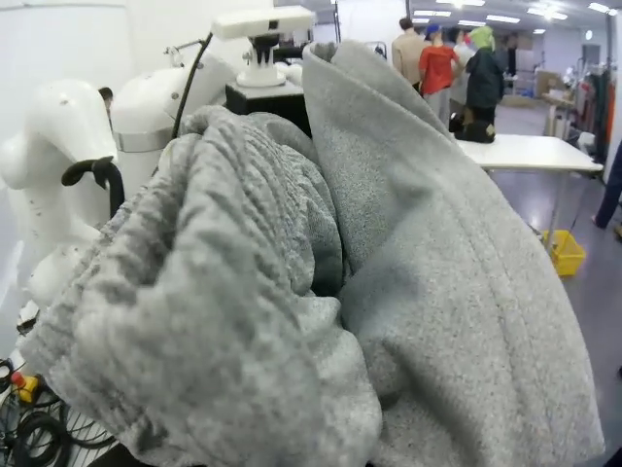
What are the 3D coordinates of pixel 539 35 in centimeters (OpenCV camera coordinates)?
(447.3, -401.9, 496.5)

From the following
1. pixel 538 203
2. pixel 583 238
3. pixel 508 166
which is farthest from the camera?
pixel 538 203

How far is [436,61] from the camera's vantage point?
126.91 inches

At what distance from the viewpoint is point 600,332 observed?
1542 millimetres

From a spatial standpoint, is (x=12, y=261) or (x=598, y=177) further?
(x=598, y=177)

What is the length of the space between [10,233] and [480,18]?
7.186 meters

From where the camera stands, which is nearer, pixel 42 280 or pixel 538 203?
pixel 42 280

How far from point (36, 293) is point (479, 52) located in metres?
4.071

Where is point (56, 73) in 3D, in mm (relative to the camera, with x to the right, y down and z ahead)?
(-2524, -1658, 2529)

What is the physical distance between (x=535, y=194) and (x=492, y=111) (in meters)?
1.051

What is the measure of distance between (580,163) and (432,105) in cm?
226.5

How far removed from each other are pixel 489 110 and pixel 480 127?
2.093m

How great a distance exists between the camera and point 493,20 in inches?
198.36

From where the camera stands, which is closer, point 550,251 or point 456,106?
point 550,251

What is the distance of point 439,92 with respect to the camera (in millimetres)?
3434

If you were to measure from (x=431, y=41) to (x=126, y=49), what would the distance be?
12.092ft

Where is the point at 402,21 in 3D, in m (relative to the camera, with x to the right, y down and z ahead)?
(1.109, -2.656, 3.583)

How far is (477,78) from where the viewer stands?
10.625 ft

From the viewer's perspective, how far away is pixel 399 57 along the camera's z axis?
144.74 inches

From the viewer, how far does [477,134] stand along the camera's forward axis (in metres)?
1.809

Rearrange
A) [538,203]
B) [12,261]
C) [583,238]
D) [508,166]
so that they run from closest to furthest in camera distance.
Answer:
[12,261] < [508,166] < [583,238] < [538,203]

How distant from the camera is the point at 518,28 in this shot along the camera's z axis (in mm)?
5013

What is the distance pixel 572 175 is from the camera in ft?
11.679
